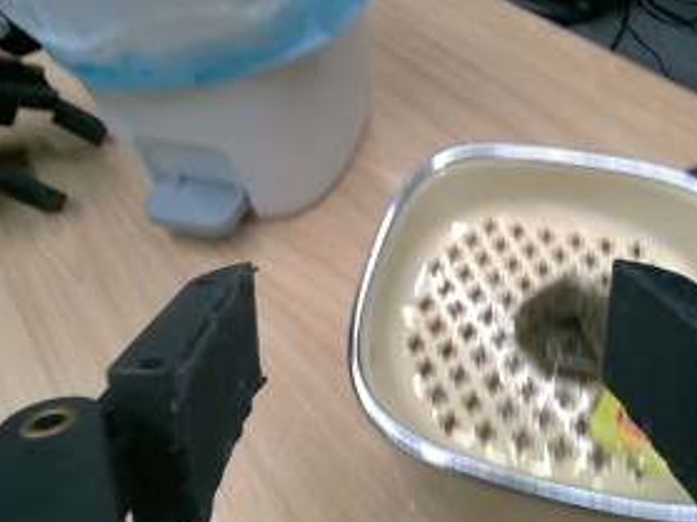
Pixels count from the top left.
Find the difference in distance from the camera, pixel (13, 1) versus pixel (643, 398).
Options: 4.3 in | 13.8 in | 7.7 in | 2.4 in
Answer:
7.7 in
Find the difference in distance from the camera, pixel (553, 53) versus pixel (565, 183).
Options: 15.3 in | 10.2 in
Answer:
10.2 in
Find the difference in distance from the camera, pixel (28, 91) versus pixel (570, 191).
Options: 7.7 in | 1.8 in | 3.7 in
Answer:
7.7 in
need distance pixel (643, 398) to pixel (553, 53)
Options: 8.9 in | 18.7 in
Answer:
18.7 in
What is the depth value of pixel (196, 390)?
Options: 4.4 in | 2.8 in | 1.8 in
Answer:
2.8 in
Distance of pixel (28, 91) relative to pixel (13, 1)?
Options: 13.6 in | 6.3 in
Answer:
6.3 in
